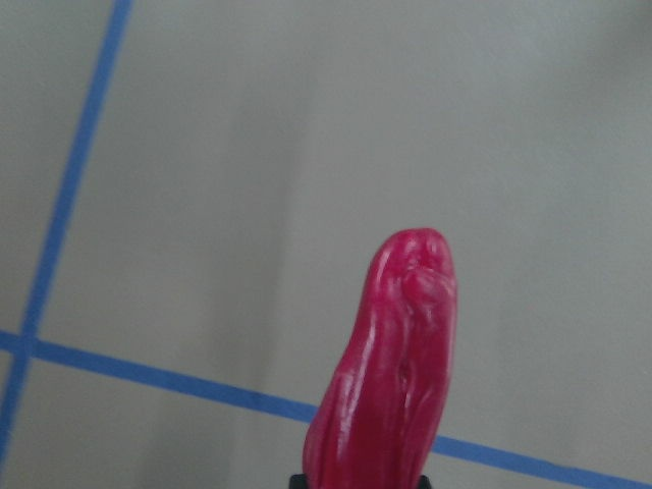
depth at the surface at (247, 76): 27.7 centimeters
the surface at (114, 146) distance from lens: 26.7 centimeters
true distance the surface at (120, 301) to the surface at (524, 341): 23.1 centimeters
depth reading for the surface at (187, 423): 25.8 centimeters
the surface at (549, 452) distance from lens: 27.3 centimeters
the surface at (120, 301) camera depth: 26.1 centimeters
